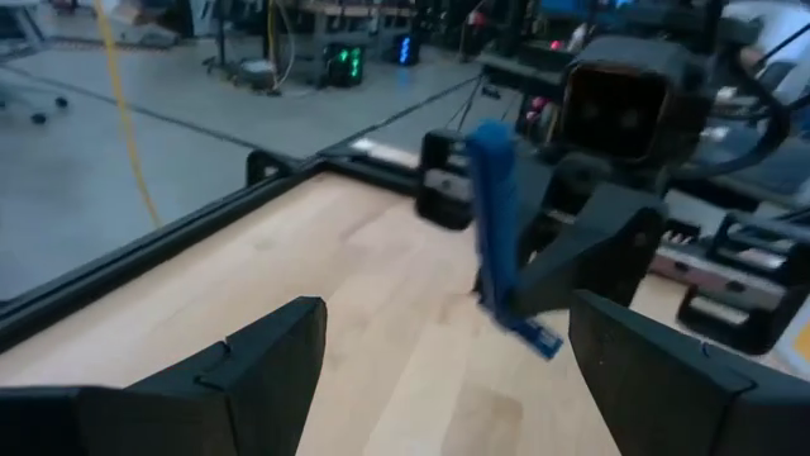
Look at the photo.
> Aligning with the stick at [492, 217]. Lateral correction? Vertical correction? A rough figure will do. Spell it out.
Right by fifteen millimetres; up by eighteen millimetres.
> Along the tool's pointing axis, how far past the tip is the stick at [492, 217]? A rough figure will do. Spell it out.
Nineteen millimetres.
